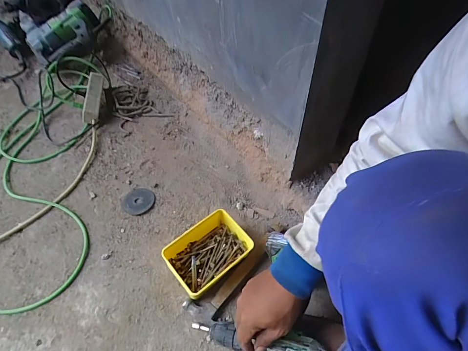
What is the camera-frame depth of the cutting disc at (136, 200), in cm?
73.5
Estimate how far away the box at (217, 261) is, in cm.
61.4
